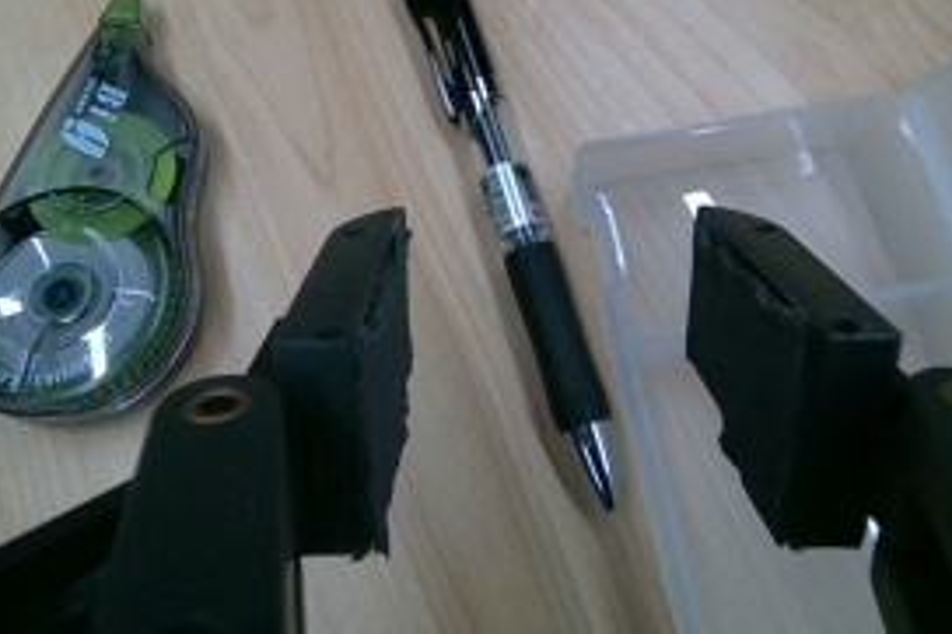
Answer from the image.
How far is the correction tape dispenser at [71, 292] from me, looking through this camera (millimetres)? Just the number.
150
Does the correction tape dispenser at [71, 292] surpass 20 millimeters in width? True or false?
true
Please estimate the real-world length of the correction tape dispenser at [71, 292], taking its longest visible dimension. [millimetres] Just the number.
70
